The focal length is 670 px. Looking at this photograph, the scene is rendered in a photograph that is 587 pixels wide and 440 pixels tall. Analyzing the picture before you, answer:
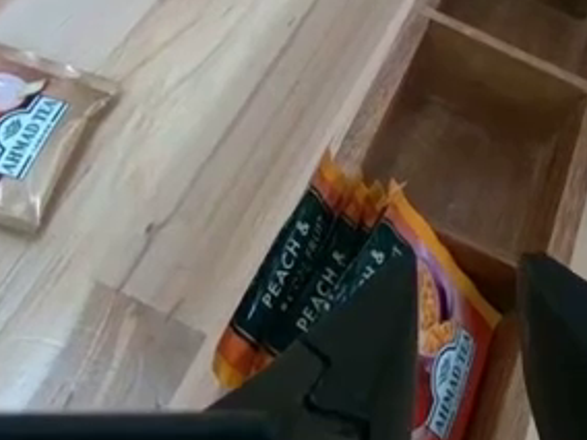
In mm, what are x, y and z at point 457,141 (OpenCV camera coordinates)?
(65, -31, 258)

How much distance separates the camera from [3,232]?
235mm

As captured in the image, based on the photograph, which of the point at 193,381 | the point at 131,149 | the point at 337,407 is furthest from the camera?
the point at 131,149

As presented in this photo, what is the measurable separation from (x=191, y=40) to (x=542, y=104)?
14.0 centimetres

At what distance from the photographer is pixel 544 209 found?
22.6 centimetres

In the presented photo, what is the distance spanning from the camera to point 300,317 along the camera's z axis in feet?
0.556

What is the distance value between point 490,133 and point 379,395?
0.213 meters

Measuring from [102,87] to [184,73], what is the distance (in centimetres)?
3.0

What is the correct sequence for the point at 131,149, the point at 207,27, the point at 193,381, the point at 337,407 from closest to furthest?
the point at 337,407, the point at 193,381, the point at 131,149, the point at 207,27

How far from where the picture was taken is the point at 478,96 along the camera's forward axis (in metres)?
0.249

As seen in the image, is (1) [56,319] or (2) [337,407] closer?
(2) [337,407]

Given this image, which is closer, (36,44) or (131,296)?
(131,296)

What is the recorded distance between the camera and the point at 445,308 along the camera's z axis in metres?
0.192

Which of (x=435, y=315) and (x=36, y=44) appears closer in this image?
(x=435, y=315)

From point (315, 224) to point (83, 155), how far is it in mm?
108

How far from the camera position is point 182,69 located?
0.877 feet

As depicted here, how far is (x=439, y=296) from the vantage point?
191 mm

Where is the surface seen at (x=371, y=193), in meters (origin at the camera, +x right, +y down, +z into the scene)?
(0.022, -0.008, 0.187)

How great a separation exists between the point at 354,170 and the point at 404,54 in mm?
57

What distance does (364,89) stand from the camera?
272 millimetres

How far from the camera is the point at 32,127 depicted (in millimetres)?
246

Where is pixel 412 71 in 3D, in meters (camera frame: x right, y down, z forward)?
(0.043, -0.053, 0.233)

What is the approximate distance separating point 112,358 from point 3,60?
117 millimetres
